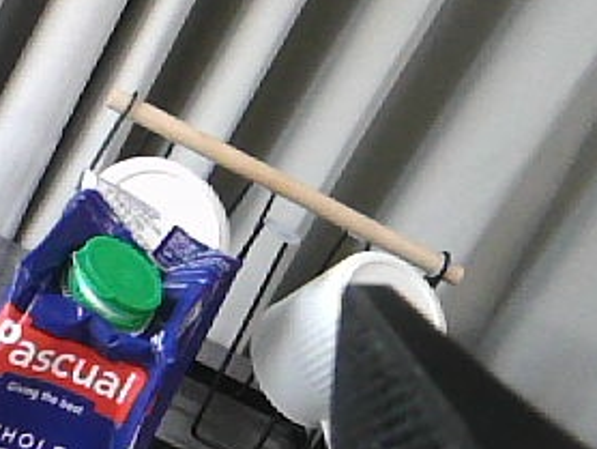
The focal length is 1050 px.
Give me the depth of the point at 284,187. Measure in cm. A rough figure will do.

66 cm

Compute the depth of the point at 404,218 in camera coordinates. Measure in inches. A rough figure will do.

33 in

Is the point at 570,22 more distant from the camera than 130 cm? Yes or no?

no

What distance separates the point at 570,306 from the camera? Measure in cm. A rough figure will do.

89 cm

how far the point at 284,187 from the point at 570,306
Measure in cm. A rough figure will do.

33 cm

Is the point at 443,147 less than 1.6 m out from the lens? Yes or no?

yes

